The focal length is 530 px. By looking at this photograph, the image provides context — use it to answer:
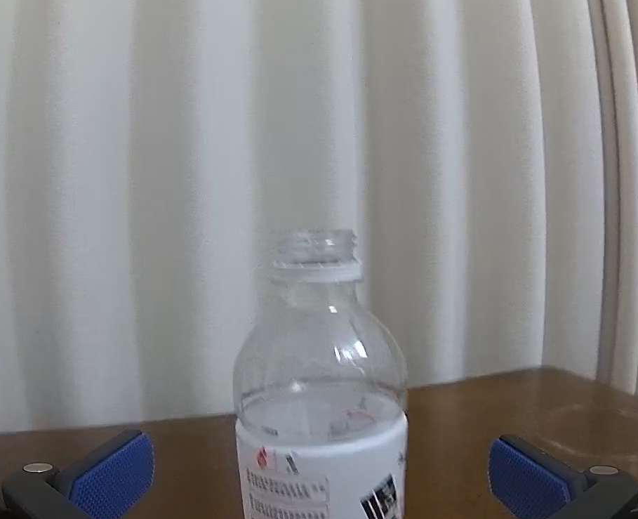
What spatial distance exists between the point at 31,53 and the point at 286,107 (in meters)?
0.276

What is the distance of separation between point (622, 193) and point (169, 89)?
0.605 metres

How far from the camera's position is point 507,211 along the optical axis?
637 millimetres

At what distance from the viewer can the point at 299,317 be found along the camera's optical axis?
169 millimetres

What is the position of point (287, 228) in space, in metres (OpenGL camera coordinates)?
(-0.034, 0.034, -0.572)

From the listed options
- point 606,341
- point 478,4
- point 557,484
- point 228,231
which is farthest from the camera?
point 606,341

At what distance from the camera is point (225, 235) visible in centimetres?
53.5

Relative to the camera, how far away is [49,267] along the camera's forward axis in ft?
1.496

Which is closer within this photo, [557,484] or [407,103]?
[557,484]

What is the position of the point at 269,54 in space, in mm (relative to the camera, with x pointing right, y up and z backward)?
(-54, 225, -545)

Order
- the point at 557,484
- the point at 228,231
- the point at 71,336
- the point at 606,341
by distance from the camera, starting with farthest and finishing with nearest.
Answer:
1. the point at 606,341
2. the point at 228,231
3. the point at 71,336
4. the point at 557,484

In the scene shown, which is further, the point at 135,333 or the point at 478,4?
the point at 478,4

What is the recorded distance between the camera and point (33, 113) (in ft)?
1.460

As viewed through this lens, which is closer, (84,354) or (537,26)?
(84,354)

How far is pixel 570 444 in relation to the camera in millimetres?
392

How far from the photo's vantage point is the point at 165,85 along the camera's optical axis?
50.2 cm

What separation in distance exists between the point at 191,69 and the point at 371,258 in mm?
295

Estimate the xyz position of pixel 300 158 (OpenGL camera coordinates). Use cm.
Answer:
(-2.0, 11.0, -56.6)

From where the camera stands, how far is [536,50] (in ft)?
2.072

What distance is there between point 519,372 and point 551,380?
0.155 feet

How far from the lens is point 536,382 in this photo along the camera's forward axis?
57.1 centimetres

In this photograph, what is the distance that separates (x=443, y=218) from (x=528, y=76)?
0.235 m

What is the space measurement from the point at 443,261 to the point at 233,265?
0.244 m
